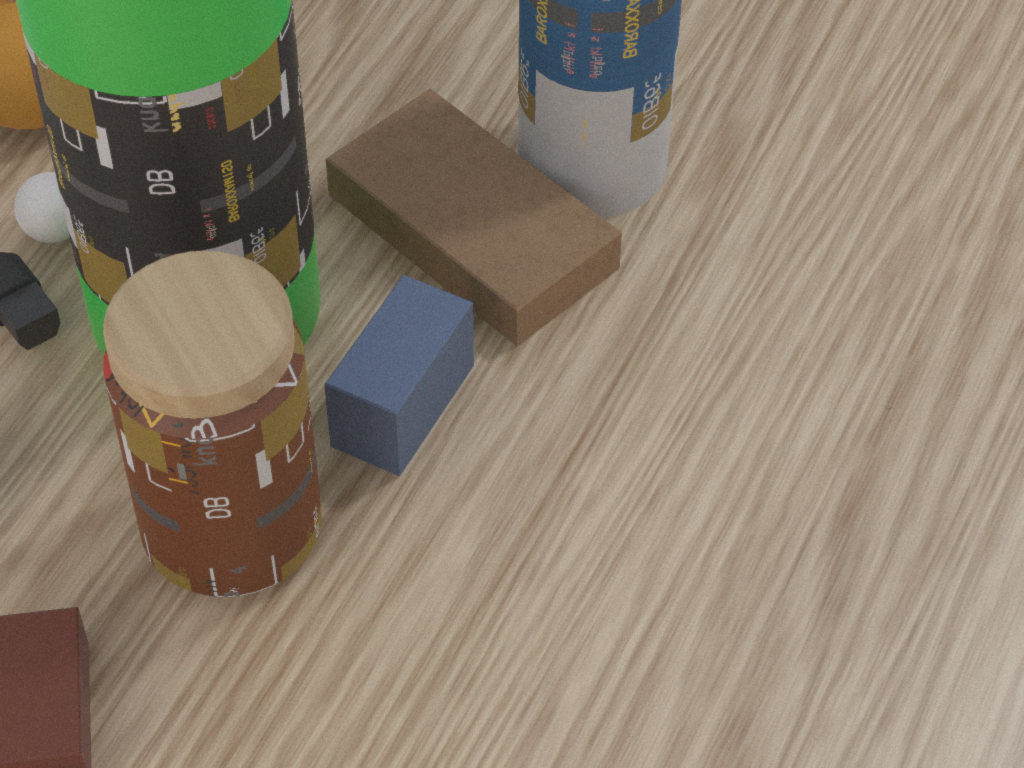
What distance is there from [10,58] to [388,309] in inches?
7.49

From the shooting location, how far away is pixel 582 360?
0.837 meters

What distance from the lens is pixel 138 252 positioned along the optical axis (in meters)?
0.764

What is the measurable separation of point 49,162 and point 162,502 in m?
0.223

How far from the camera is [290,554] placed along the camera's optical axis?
0.763 m

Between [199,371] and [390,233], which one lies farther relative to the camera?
[390,233]

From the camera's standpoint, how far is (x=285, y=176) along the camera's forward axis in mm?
766

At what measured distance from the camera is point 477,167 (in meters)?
0.866

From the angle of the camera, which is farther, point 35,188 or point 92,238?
point 35,188

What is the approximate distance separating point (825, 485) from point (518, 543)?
11.3 cm

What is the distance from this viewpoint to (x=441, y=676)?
2.474 ft

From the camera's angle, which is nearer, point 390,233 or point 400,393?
point 400,393

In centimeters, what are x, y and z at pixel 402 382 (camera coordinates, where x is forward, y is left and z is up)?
(78.2, 3.8, 0.1)

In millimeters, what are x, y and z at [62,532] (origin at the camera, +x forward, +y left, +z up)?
(789, 158, -52)

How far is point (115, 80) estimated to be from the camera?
69.8 cm

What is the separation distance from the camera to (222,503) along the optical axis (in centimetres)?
72.2

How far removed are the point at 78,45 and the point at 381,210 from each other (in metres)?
0.191
